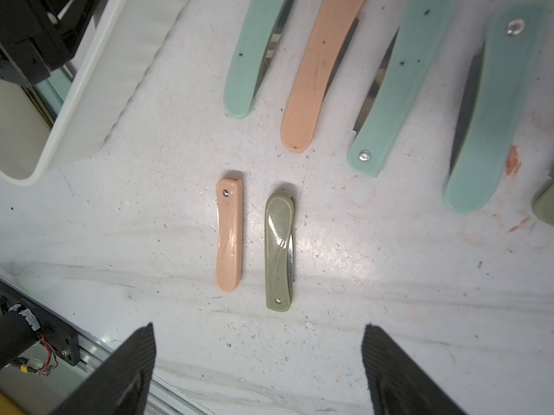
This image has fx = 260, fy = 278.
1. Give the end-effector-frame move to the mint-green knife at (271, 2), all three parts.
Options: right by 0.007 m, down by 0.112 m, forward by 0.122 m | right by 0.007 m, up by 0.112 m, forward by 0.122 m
right by 0.007 m, up by 0.112 m, forward by 0.122 m
